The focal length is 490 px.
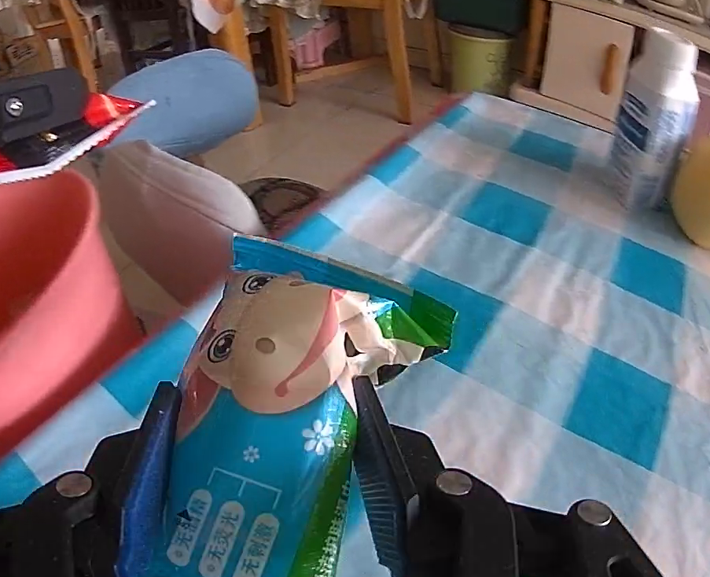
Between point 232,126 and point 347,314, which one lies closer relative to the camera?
point 347,314

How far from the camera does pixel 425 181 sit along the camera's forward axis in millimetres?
352

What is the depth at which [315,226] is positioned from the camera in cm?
30.4

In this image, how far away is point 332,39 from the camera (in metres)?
1.72

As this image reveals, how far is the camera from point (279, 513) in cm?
8.7

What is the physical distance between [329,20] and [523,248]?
1.69m

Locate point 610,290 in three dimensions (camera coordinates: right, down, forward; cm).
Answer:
(16.2, 0.3, 27.2)

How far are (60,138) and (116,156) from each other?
30.2cm

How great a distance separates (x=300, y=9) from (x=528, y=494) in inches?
54.49

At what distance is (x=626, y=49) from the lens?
1.04 m

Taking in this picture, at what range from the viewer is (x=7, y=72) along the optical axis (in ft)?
7.79

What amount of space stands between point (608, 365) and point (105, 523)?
244 mm

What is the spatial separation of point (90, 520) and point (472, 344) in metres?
0.21

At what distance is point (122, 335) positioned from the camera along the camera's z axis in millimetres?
276

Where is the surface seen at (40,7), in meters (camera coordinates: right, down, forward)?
(-1.143, -1.083, 1.307)

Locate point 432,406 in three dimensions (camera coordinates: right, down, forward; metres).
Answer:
(0.038, 0.054, 0.220)

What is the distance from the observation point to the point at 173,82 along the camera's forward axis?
21.39 inches

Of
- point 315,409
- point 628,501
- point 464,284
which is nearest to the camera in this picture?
point 315,409

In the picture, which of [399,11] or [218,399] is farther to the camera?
[399,11]

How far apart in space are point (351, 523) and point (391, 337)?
0.337 ft

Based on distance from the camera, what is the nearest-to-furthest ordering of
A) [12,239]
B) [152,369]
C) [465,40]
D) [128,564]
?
[128,564] → [152,369] → [12,239] → [465,40]

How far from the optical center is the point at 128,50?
1.40 metres

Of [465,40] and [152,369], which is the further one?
[465,40]
